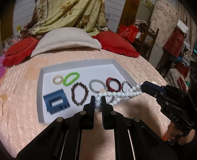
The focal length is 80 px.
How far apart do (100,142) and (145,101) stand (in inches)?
9.07

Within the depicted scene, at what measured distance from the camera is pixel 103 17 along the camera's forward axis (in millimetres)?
749

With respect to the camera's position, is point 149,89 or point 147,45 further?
point 147,45

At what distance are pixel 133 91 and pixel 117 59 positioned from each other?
0.317m

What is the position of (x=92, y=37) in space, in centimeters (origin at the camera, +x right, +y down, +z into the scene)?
(-4.7, -41.2, 63.2)

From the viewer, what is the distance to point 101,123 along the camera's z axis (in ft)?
0.590

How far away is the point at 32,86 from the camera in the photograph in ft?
0.658

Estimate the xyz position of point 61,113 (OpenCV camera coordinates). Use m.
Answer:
(-0.096, 0.089, 0.173)

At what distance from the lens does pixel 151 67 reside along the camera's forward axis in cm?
47.9

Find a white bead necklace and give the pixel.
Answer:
(121,94)

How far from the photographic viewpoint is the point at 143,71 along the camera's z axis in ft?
1.331

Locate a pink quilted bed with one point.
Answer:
(22,98)

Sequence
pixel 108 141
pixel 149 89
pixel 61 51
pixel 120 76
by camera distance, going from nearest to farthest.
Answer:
pixel 149 89
pixel 108 141
pixel 120 76
pixel 61 51

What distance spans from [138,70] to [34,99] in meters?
0.519

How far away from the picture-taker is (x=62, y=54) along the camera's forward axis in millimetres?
360

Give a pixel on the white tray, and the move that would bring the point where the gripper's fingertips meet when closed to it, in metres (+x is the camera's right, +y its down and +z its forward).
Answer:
(40, 78), offset (-0.198, -0.041, 0.080)

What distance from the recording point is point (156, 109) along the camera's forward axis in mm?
231

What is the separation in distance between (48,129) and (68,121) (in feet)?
0.081

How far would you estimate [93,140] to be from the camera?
0.471 feet

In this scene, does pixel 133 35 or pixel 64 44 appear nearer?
pixel 64 44
